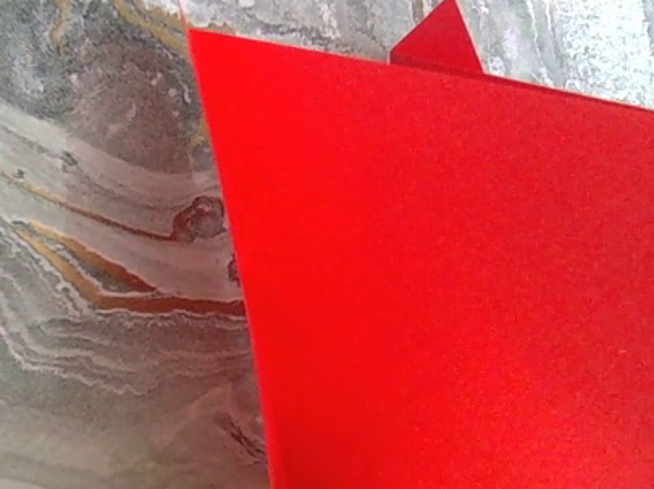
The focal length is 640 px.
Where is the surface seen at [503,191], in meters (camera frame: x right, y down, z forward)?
(0.024, -0.007, 0.092)

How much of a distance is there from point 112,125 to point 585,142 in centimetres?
6.6

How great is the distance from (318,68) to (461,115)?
0.068ft

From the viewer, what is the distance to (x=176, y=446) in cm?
9.4

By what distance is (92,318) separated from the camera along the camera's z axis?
8.6cm

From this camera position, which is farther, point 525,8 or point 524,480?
point 525,8

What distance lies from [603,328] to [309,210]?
0.045m

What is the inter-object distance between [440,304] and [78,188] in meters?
0.054

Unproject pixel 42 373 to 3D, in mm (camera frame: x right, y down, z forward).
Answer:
(-38, 17, 81)

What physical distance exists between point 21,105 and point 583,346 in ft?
0.277

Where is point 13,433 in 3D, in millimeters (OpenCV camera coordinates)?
(-41, 25, 78)

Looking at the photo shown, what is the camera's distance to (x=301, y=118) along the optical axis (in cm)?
9.2

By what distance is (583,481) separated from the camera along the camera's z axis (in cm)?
9.8

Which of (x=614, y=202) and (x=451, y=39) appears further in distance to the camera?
(x=451, y=39)

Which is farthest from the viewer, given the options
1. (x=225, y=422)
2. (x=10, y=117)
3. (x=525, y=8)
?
(x=525, y=8)

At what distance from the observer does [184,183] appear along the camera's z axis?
9.7 cm

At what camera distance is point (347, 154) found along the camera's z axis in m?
0.092

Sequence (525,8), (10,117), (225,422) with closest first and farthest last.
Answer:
(10,117), (225,422), (525,8)

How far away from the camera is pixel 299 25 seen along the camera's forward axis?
0.371 feet

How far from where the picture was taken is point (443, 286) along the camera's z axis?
94 millimetres

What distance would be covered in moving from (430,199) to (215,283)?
0.035 meters

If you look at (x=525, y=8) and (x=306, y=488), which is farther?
(x=525, y=8)

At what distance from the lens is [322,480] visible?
0.324 ft
